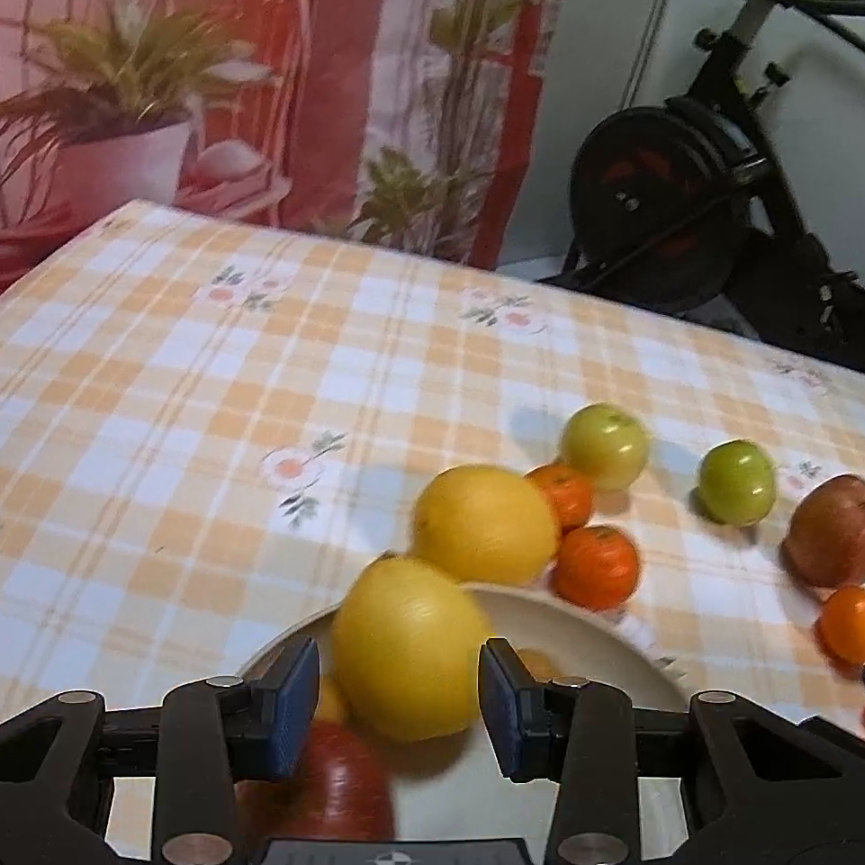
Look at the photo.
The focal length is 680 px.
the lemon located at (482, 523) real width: 6.3 cm
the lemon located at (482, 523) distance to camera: 26.1 cm
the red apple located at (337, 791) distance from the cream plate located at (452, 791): 7.4 cm
